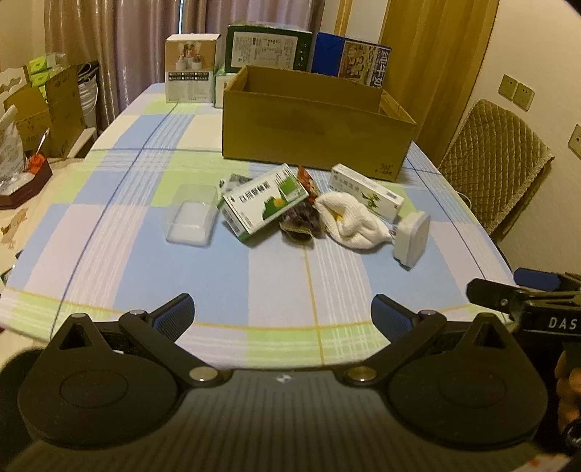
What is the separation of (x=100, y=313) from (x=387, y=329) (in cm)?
27.6

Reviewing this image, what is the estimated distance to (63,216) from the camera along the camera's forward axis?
31.7cm

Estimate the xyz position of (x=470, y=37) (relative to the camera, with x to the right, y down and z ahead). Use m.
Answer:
(0.745, -0.769, 0.667)

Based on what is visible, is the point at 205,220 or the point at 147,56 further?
the point at 147,56

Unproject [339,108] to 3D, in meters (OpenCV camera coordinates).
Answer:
(0.090, -0.196, 0.400)

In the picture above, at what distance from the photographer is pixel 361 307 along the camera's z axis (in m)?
0.293

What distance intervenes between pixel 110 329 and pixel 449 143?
136.2 centimetres

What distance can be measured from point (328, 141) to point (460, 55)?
879 mm

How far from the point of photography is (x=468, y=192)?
87.8 cm

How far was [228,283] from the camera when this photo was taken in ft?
0.964

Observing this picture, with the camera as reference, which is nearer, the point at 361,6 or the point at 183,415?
the point at 183,415

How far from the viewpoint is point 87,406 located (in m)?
0.038

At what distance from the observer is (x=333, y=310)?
0.287 m

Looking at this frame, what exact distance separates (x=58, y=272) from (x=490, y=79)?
4.615 feet

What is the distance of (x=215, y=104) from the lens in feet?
2.062

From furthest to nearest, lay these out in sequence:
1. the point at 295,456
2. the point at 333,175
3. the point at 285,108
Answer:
the point at 333,175, the point at 285,108, the point at 295,456

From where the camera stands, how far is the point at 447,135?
1.022 meters
